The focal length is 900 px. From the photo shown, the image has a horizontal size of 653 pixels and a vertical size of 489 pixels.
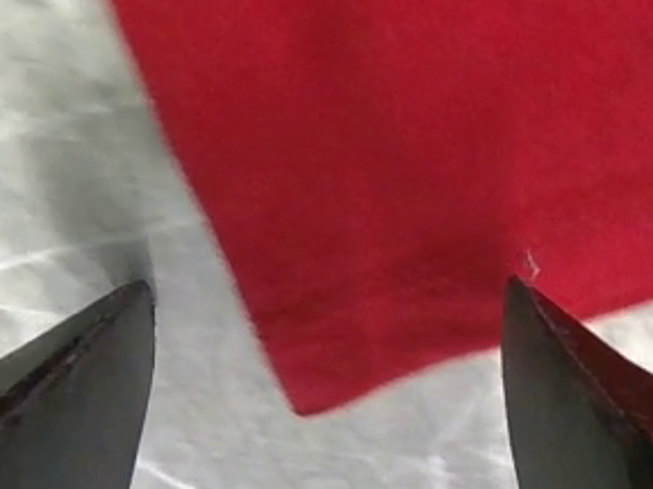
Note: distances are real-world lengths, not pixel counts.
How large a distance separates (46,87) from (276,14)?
34mm

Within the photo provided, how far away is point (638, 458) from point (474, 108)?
7.0cm

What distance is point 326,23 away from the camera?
4.92 inches

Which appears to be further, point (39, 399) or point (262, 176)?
point (262, 176)

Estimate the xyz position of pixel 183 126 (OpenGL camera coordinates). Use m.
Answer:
(-0.021, 0.018, -0.133)

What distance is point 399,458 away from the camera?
0.187 metres

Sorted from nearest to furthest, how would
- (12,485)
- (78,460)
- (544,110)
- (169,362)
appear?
1. (12,485)
2. (78,460)
3. (544,110)
4. (169,362)

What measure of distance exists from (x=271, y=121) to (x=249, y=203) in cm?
1.5

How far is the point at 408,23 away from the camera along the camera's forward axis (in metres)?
0.126

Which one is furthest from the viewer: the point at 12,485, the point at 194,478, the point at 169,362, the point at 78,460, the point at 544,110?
the point at 194,478

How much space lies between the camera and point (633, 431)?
0.085 meters

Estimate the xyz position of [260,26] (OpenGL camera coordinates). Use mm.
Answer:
(-9, 31, -124)

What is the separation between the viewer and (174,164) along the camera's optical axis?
0.449ft

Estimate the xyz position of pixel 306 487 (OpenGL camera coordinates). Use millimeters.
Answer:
(-4, -50, -189)

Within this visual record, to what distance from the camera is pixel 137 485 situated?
0.182 meters

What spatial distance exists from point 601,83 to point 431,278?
45 millimetres

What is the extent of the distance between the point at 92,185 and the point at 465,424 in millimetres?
90

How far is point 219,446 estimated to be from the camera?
0.585 ft

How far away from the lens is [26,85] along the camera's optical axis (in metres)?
0.126

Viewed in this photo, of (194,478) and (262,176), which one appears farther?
(194,478)

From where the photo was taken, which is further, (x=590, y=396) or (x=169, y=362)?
(x=169, y=362)

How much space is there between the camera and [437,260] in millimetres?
155
